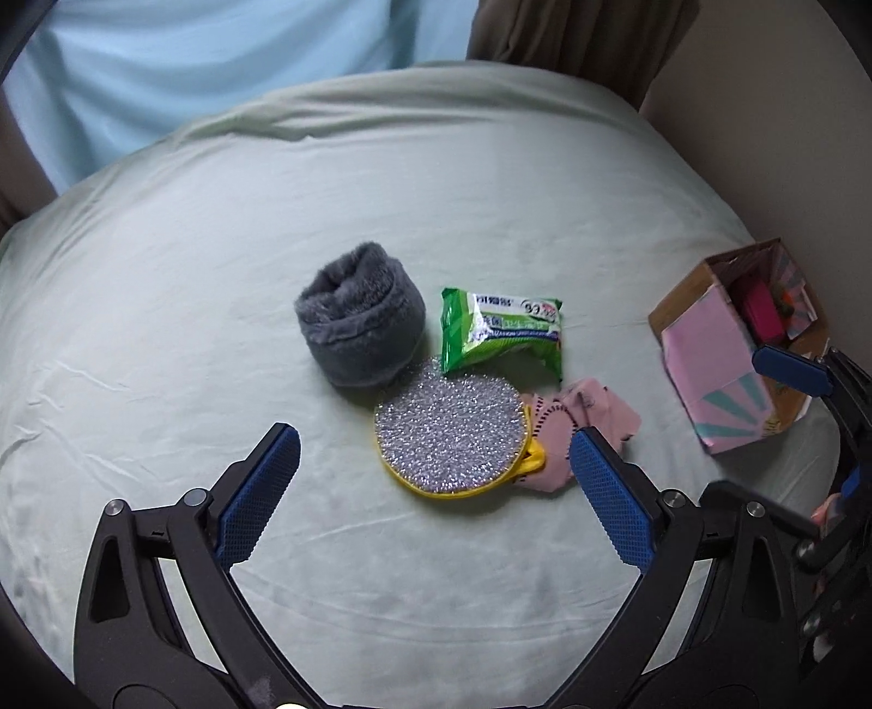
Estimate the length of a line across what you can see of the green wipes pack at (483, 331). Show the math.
Real size ≈ 8.9 cm
Edge pixels: (441, 330), (561, 335)
Size in pixels = √((561 - 441)² + (335 - 330)²) = 120 px
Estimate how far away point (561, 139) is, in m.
0.434
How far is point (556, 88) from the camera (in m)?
0.477
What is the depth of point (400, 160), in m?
0.360
